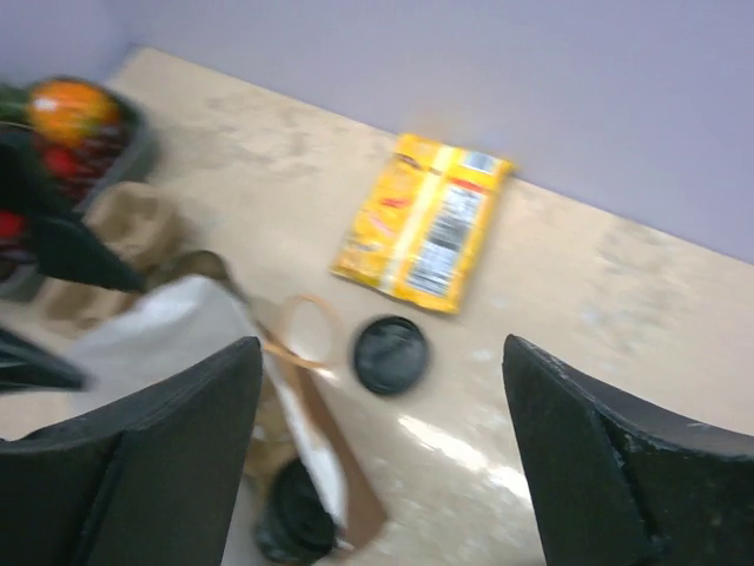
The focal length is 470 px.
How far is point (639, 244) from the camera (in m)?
0.585
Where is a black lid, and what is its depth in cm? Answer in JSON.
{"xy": [390, 354], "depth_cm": 54.7}
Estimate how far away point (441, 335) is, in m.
0.568
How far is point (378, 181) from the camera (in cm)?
63.1
